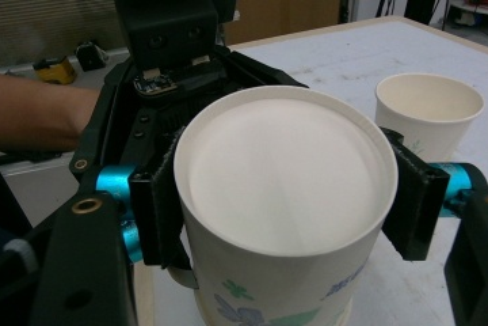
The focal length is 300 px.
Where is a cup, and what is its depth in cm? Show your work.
Position in the image: (429, 107)
Opposite edges: (382, 80), (462, 133)
Apparent span = √((462 − 382)² + (133 − 80)²) = 96 px
Actual span ≈ 7.0 cm
Distance from the camera = focal length × actual span / apparent span = 300 × 7.0 / 96 = 21.9 cm
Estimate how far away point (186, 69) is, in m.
0.160
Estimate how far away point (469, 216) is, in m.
0.064
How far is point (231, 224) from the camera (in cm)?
6.8
